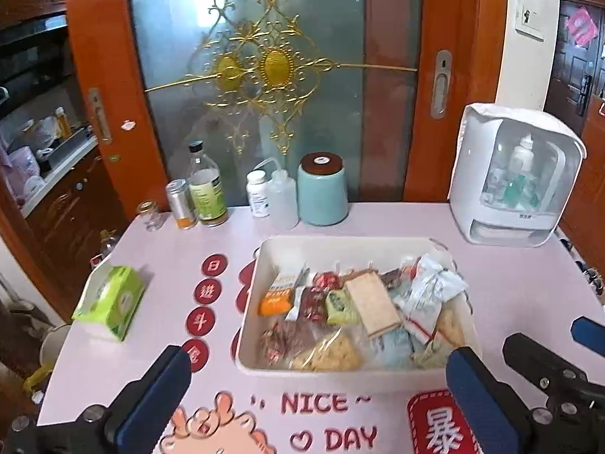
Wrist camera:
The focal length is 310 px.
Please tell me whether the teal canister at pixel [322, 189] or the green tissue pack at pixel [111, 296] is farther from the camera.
The teal canister, by depth.
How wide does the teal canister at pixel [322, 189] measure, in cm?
I'd say 10.1 cm.
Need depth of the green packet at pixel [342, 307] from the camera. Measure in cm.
The camera is 45.1 cm from the green packet at pixel [342, 307].
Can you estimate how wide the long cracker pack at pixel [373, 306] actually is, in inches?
roughly 2.2 in
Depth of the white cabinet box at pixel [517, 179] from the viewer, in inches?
19.8 in or so.
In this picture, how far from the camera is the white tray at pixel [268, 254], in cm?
Roughly 51.8 cm.
